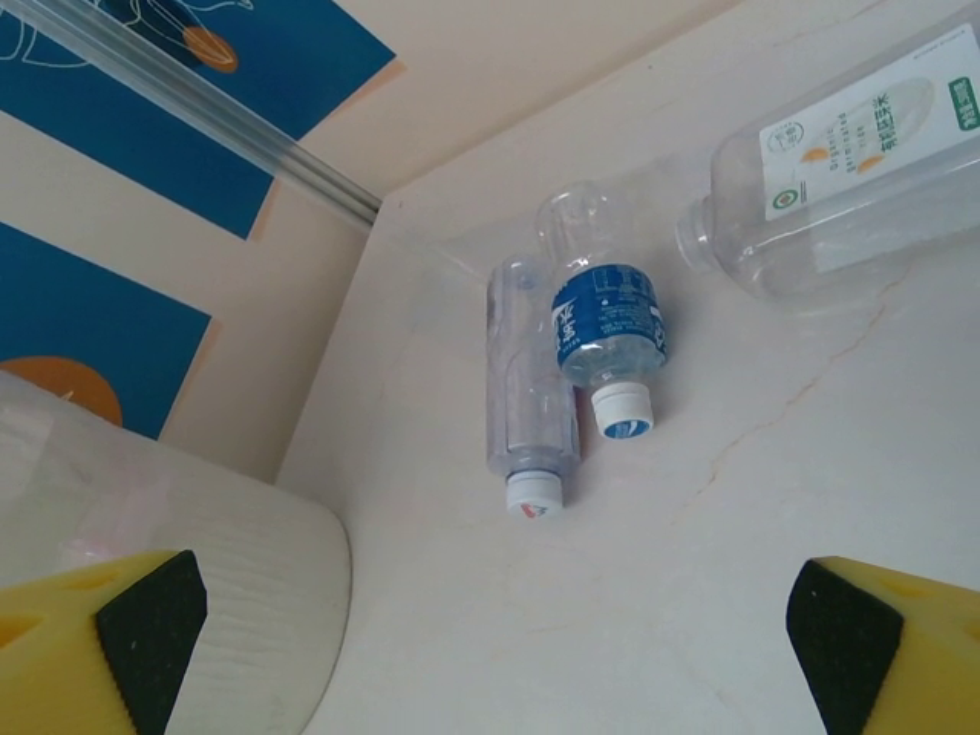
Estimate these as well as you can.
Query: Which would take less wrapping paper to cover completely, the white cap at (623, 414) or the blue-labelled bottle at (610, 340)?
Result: the white cap
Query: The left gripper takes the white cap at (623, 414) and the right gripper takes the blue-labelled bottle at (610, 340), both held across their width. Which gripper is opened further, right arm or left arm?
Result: right arm
